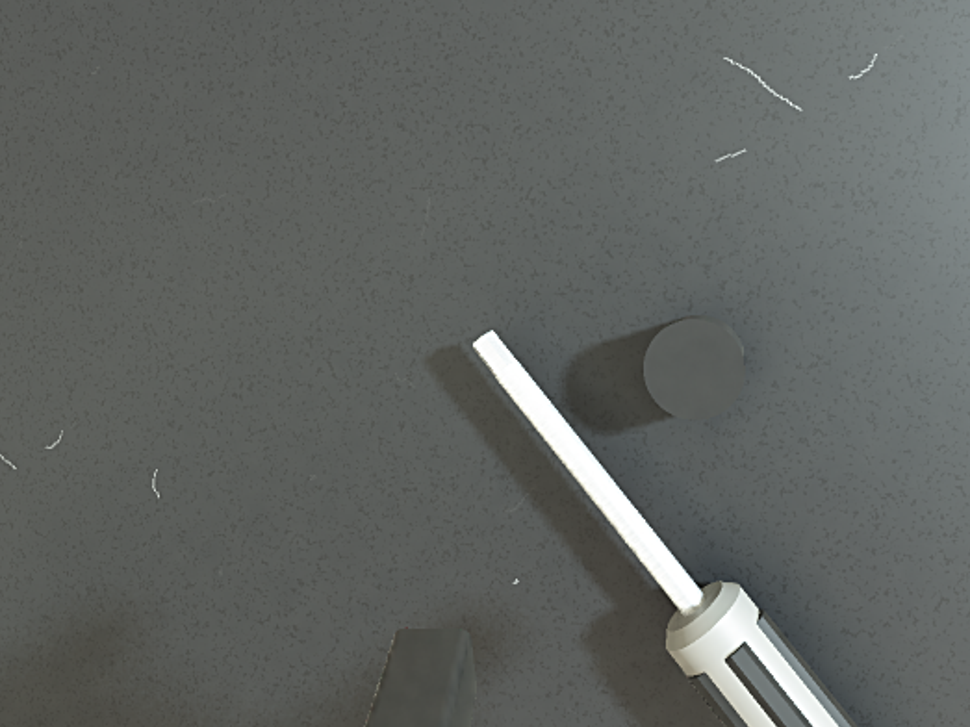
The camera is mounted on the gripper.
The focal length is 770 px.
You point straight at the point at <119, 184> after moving 165 millimetres left and 27 millimetres up.
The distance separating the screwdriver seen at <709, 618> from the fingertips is 74 millimetres.
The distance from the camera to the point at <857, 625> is 192 millimetres.
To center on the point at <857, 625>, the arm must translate right.
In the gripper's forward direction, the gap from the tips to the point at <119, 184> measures 142 millimetres.
